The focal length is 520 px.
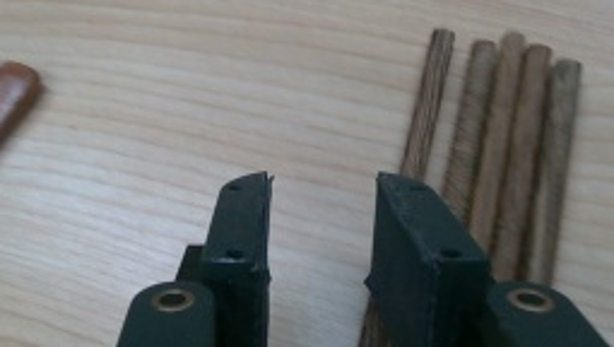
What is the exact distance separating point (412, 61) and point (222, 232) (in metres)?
0.10

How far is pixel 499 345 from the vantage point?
6.5 cm

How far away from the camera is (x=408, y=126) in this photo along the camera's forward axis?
0.15 m

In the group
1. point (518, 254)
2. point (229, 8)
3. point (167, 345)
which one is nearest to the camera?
point (167, 345)

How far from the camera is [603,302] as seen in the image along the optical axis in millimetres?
119

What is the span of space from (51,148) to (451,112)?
11.4cm

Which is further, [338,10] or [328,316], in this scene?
[338,10]

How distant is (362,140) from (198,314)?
0.285 feet

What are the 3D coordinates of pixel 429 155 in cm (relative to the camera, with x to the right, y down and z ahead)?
(3.2, -0.5, 13.9)

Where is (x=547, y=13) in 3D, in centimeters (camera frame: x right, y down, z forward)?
(7.4, -4.9, 16.5)

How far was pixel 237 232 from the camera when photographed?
80 mm

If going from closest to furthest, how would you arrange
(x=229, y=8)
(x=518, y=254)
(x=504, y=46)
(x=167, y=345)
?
1. (x=167, y=345)
2. (x=518, y=254)
3. (x=504, y=46)
4. (x=229, y=8)

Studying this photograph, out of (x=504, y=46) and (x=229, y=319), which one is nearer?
(x=229, y=319)

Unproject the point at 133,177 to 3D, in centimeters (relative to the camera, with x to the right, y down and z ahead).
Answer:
(-4.8, 0.1, 14.1)

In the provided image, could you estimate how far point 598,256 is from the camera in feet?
0.41

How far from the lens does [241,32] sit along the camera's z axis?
167mm

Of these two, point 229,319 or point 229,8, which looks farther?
point 229,8

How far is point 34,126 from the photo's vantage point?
0.496ft

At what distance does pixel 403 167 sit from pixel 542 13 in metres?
0.07

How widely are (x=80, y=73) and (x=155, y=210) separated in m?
0.06

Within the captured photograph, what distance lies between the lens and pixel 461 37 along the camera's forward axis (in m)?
0.16

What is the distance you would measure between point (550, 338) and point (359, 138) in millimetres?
87

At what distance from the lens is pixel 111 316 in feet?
0.40
